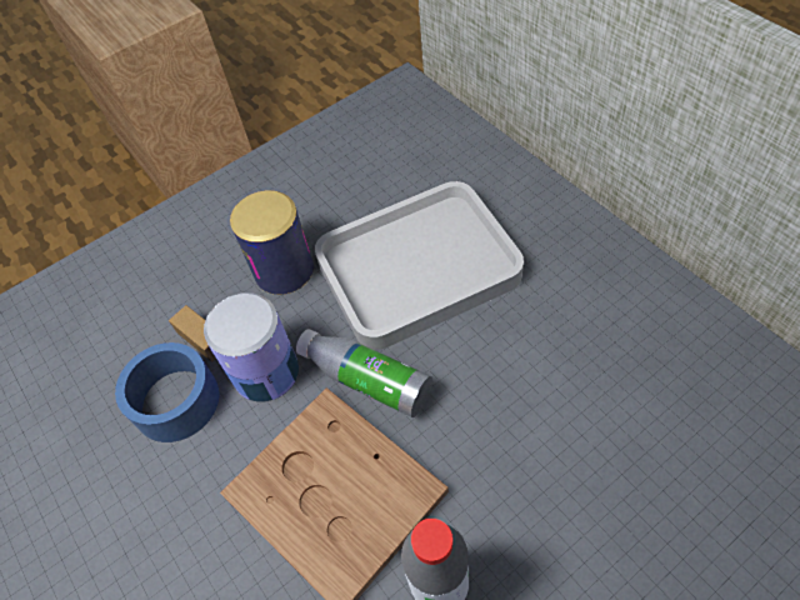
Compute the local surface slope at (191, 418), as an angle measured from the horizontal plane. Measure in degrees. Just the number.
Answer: 90
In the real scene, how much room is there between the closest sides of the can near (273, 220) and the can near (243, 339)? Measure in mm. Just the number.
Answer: 67
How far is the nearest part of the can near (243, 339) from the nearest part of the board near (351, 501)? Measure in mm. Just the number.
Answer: 35
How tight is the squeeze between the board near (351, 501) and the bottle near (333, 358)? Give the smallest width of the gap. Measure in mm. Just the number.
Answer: 11
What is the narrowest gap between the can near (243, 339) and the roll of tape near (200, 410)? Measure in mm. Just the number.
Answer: 18
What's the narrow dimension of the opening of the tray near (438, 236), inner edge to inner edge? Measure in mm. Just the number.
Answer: 150
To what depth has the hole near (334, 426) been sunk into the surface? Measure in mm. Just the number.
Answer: 5
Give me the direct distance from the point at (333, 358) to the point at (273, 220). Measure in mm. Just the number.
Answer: 165
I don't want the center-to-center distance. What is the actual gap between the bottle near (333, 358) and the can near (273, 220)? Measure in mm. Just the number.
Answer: 75
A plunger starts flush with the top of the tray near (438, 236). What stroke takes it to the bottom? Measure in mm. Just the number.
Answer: 20
